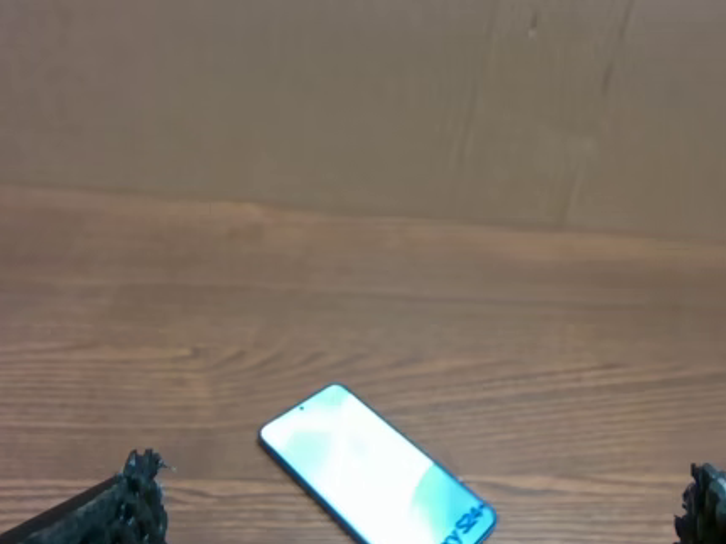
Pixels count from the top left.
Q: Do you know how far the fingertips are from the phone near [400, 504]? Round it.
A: It measures 27 cm.
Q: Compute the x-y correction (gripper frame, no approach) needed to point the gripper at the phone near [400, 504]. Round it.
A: The gripper should go 2 cm to the left and 19 cm down.
